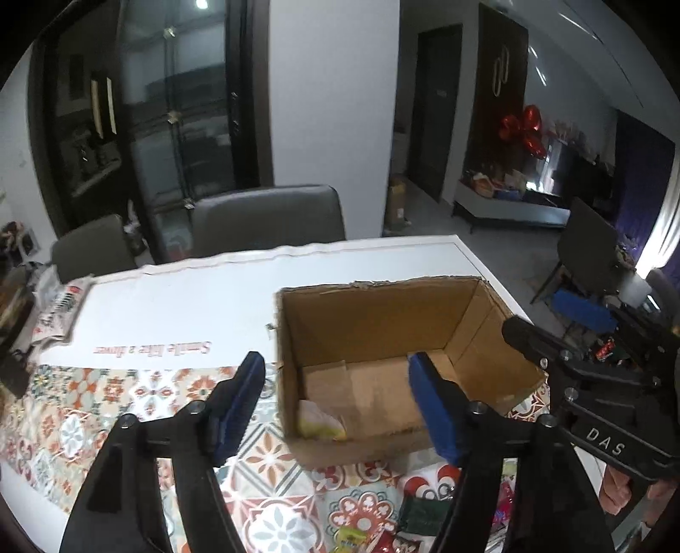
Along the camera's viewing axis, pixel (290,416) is 184 millimetres out.
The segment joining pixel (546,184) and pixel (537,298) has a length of 1908 millimetres.
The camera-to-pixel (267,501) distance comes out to 214 millimetres.
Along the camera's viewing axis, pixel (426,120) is 2555 millimetres out.
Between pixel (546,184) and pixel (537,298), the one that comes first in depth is pixel (537,298).
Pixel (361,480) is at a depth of 239 millimetres.
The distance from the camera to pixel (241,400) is 89 millimetres.
